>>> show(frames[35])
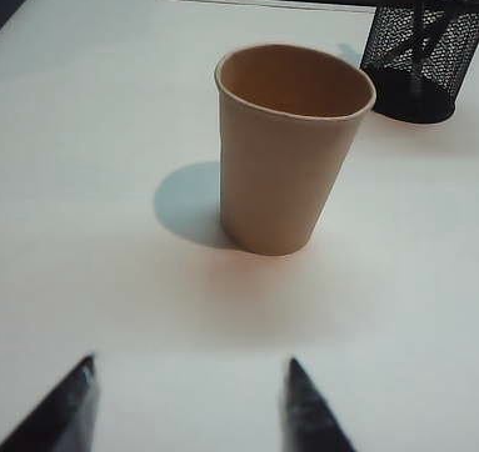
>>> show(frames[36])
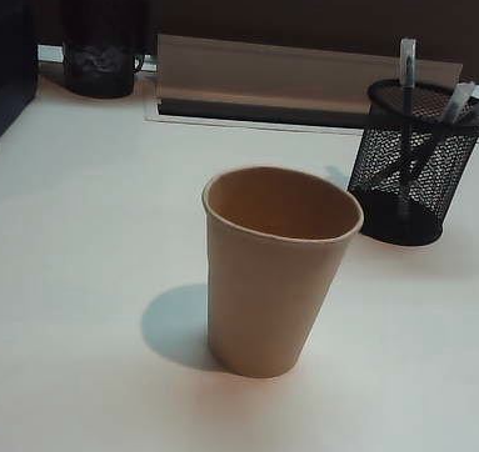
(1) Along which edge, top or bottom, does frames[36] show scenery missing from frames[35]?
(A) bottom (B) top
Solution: B
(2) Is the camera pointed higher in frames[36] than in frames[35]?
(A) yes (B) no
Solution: A
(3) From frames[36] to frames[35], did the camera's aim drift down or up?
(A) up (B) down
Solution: B
